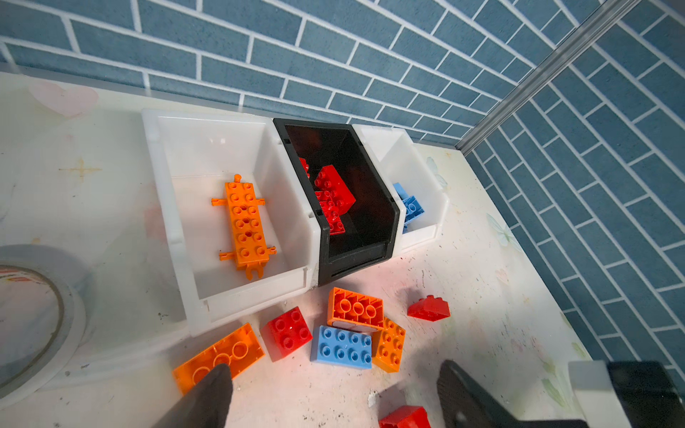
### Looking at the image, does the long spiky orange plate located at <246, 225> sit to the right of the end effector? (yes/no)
No.

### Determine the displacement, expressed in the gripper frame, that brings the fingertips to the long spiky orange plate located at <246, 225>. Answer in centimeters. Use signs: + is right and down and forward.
-9.7, 2.8, 17.5

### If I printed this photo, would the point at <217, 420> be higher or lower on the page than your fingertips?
Lower.

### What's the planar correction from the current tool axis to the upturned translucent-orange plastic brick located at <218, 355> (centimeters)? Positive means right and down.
-9.7, 9.0

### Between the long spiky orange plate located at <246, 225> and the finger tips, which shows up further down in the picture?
The finger tips.

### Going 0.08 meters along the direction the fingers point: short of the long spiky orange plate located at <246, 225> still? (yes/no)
Yes.

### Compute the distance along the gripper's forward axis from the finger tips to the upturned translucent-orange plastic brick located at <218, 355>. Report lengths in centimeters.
7.2

